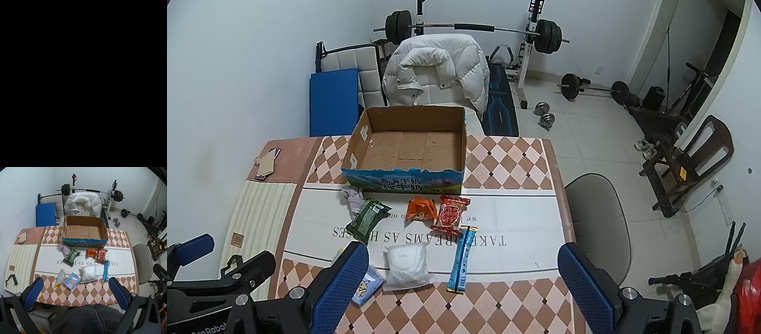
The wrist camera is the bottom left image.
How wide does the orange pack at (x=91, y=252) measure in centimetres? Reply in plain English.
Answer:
Close to 8.3 centimeters.
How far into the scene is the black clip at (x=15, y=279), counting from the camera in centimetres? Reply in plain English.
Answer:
49.4 centimeters from the camera.
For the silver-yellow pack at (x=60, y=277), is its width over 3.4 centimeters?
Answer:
Yes.
